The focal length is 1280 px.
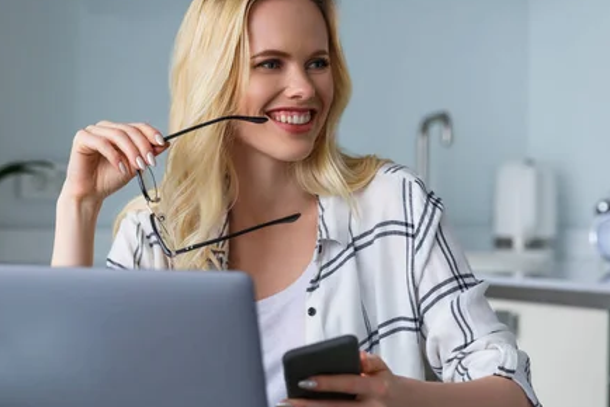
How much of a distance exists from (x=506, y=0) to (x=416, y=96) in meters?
0.51

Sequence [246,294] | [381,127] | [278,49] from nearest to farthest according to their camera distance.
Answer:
[246,294] < [278,49] < [381,127]

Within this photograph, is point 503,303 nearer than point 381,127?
Yes

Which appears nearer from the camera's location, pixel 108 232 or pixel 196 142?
pixel 196 142

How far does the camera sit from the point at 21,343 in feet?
3.52

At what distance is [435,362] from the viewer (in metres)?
1.78

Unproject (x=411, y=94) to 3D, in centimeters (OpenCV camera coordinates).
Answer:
(34, -34, 407)

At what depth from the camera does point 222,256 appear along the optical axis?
6.09 feet

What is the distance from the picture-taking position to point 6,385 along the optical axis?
1.09 metres

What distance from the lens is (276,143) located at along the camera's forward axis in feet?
5.93

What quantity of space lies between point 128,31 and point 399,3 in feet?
3.12

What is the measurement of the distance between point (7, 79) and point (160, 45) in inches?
18.3

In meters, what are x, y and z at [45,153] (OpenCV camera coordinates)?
(-0.69, -0.13, 3.38)

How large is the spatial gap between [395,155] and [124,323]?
120 inches

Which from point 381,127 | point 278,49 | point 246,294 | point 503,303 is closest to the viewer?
point 246,294

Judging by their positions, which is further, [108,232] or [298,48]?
[108,232]

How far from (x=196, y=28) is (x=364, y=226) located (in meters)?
0.38

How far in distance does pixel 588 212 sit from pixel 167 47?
60.1 inches

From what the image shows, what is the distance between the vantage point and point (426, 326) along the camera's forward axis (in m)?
1.81

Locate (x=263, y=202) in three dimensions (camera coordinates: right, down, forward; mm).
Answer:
(-62, -1, 1908)

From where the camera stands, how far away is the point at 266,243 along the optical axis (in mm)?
1884

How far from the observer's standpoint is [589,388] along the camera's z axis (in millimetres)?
3026

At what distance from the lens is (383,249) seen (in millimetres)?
1847
